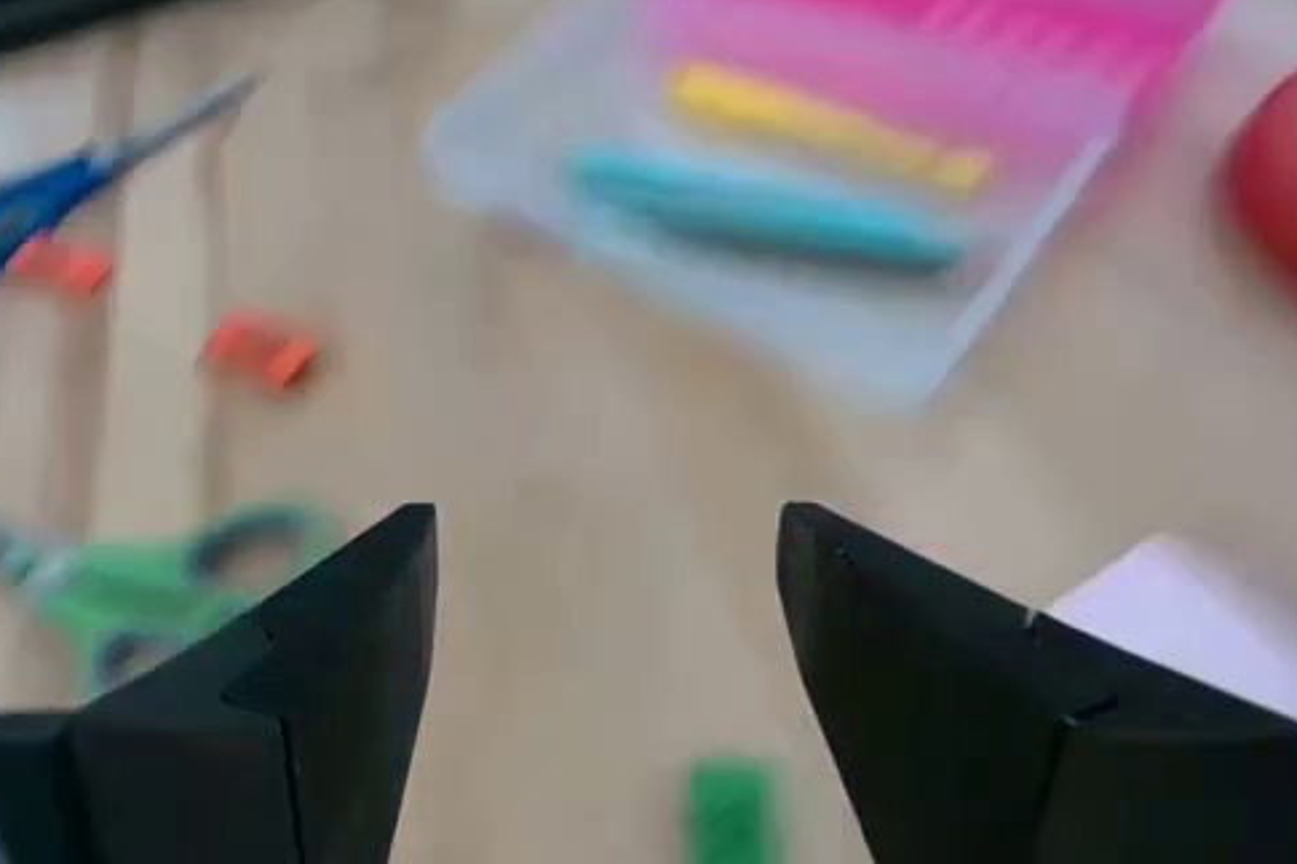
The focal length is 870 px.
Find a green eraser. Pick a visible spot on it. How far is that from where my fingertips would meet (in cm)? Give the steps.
Where the fingertips would meet: pixel (607, 534), depth: about 10.9 cm
Green eraser: pixel (736, 809), depth: about 19.3 cm
Ahead = object depth - fingertip depth = 19.3 - 10.9 = 8.4 cm
Right of the fingertips: about 3.7 cm
Down from the fingertips: about 7.6 cm
Straight-line distance = sqrt(ahead^2 + right^2 + down^2) = sqrt(8.4^2 + 3.7^2 + 7.6^2) = 11.9 cm
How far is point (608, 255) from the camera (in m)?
0.322
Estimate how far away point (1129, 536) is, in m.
0.223
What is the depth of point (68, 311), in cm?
36.0
